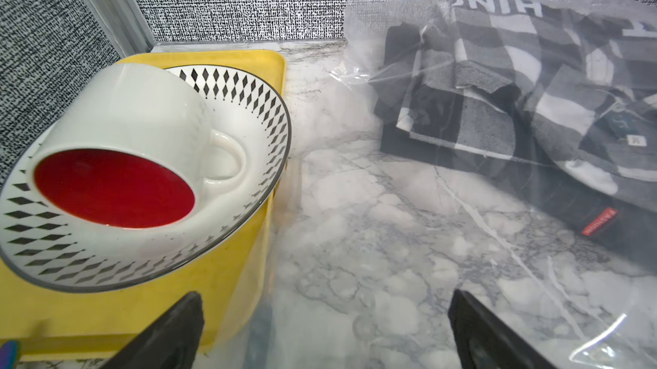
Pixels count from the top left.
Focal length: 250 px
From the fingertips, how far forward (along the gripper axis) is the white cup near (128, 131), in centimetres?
6.9 cm.
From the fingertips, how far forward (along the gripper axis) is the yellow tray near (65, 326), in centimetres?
3.3 cm.
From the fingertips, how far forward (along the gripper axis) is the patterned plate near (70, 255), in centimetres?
5.4 cm.
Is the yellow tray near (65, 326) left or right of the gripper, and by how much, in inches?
Around 6.2 in to the left.
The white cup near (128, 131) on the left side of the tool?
yes
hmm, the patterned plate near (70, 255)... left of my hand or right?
Left, that's it.
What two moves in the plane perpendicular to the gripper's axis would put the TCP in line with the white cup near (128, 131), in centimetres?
In the tool frame, pointing the fingers straight at the white cup near (128, 131) calls for a shift of 10.7 cm to the left and 3.7 cm up.
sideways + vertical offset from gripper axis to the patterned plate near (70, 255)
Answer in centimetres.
Shift 15.8 cm to the left and 3.4 cm down.
